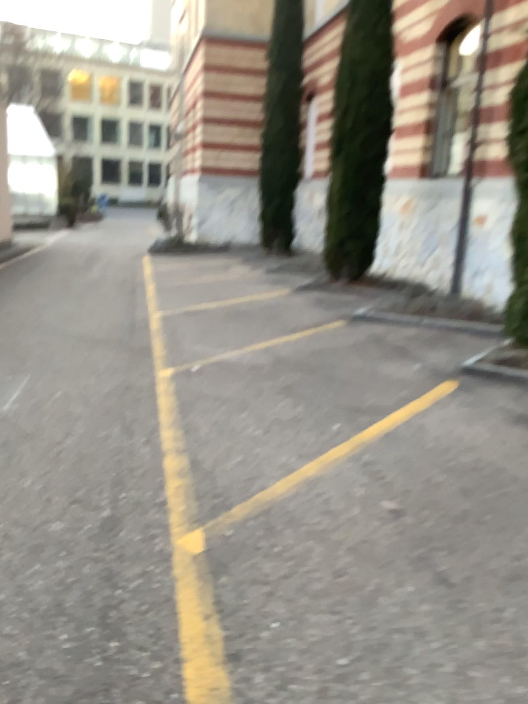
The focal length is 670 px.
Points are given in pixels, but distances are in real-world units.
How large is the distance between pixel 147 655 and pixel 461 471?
228cm

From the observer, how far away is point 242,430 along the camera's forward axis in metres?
4.56

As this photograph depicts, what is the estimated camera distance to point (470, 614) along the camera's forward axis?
260 centimetres

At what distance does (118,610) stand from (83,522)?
77 centimetres

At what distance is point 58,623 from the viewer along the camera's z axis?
2.46m

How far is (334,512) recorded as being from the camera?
11.2 feet

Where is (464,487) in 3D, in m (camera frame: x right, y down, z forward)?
(1.12, 0.76, 3.73)

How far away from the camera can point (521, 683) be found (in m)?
2.21

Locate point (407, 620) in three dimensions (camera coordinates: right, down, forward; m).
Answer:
(0.55, 1.02, 2.55)

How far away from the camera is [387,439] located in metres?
4.39

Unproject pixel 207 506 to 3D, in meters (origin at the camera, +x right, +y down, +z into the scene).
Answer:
(-0.29, 0.80, 3.45)

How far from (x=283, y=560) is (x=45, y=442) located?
78.5 inches

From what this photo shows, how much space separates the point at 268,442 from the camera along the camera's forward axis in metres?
4.35

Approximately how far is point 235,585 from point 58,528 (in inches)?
37.8

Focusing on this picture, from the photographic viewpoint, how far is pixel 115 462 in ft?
13.1

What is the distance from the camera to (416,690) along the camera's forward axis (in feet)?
7.08

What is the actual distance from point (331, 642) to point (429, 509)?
1.25m
